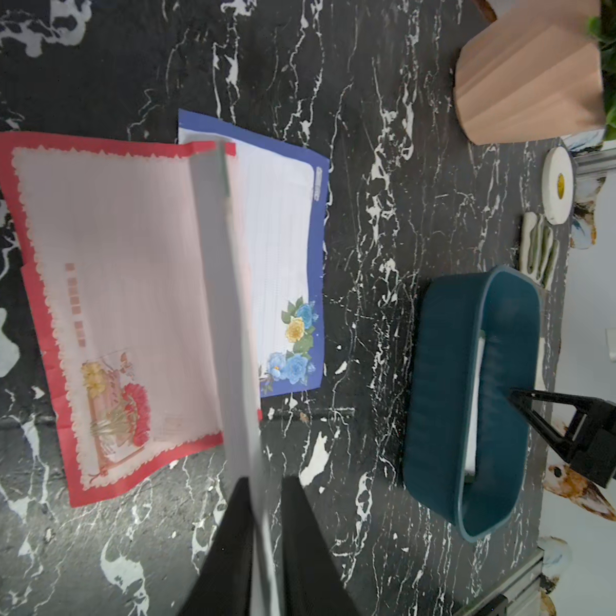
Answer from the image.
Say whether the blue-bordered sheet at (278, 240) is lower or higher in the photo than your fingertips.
In the photo, the blue-bordered sheet at (278, 240) appears higher than the fingertips.
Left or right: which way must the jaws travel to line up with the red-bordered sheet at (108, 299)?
Left, as far as I can tell.
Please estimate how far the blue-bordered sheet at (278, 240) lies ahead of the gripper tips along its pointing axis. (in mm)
That'd be 168mm.
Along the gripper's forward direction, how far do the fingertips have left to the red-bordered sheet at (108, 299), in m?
Estimated 0.092m.
